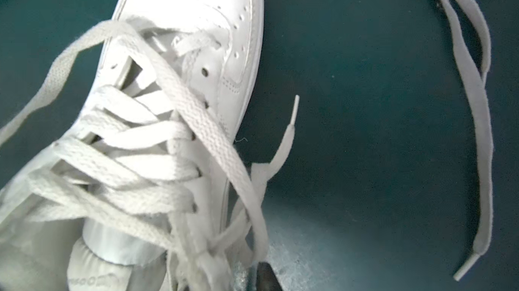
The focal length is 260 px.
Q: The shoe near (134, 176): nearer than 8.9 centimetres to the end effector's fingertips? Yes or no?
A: Yes.
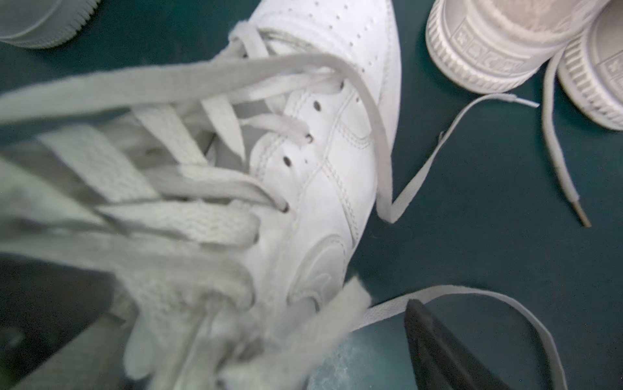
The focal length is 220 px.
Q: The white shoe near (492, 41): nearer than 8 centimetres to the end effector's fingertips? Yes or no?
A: No.
